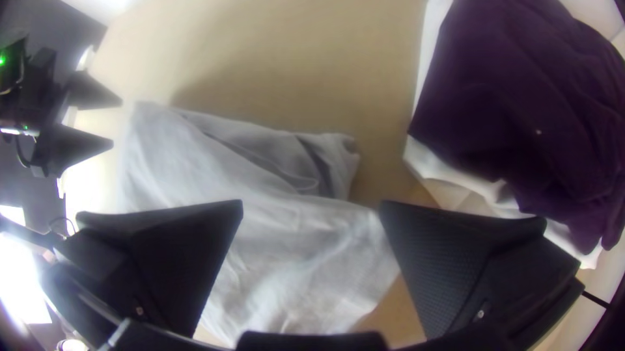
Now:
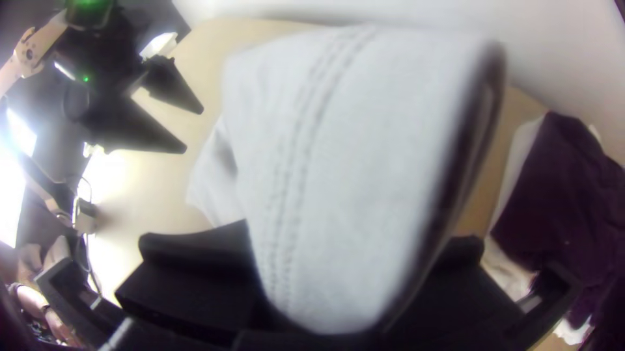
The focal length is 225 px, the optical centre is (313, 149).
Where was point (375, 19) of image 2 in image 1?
out of view
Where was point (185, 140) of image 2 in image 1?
[112, 135]
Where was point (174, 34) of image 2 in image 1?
[90, 46]
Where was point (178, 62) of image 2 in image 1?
[94, 68]
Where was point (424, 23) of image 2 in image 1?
out of view
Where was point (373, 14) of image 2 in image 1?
out of view
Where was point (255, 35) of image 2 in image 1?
[148, 12]
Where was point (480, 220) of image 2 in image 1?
[398, 115]
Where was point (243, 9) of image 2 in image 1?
out of view
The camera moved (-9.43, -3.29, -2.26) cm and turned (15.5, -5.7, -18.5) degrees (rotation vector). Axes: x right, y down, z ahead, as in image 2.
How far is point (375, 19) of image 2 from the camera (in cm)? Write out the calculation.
Same point in image 1: out of view, so can't triangulate
Depth by eye ≈ 51.3 cm
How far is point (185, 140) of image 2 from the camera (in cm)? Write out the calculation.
Same point in image 1: (112, 135)
Lens distortion: too large to triangulate
Depth by eye ≈ 33.9 cm
